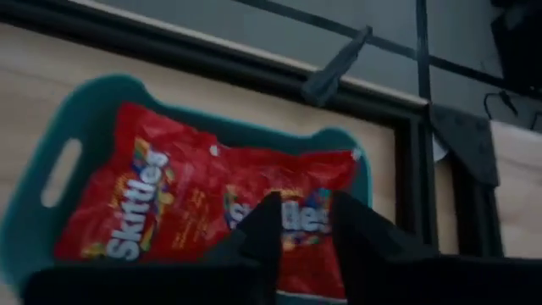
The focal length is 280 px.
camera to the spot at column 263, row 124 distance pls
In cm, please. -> 20.8cm
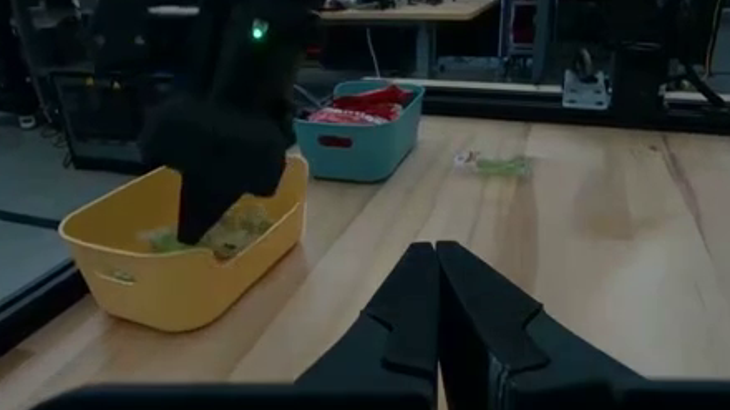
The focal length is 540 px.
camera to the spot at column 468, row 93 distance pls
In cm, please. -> 69.7cm
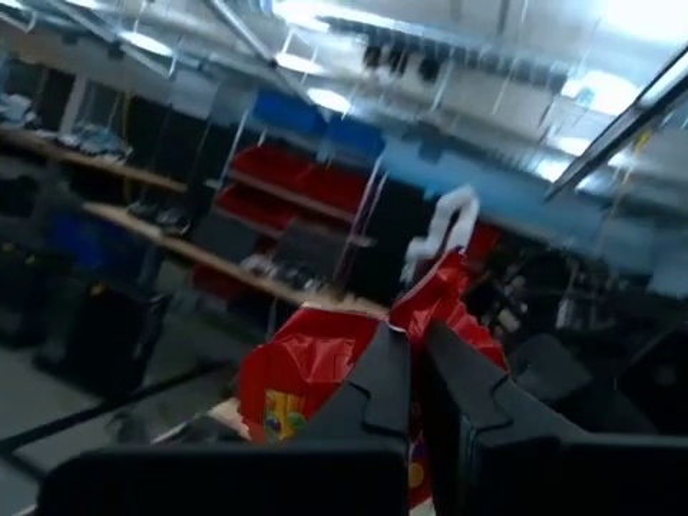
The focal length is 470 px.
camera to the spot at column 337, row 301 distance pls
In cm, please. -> 263.1cm
